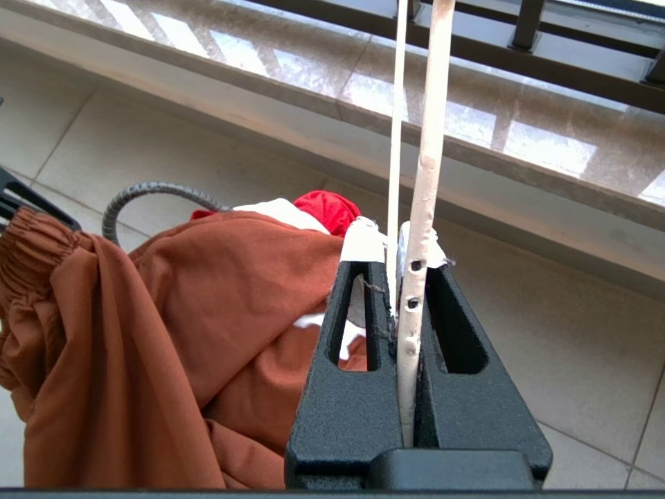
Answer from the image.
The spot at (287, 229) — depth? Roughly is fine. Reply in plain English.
In camera coordinates, the spot at (287, 229) has a depth of 0.33 m.
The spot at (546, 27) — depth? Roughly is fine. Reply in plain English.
In camera coordinates, the spot at (546, 27) has a depth of 0.43 m.
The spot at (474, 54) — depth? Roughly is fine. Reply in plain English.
In camera coordinates, the spot at (474, 54) has a depth of 0.45 m.
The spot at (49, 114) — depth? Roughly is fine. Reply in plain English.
In camera coordinates, the spot at (49, 114) has a depth of 1.01 m.
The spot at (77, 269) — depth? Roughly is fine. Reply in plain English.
In camera coordinates, the spot at (77, 269) has a depth of 0.29 m.
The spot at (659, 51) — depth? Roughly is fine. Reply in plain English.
In camera coordinates, the spot at (659, 51) has a depth of 0.37 m.
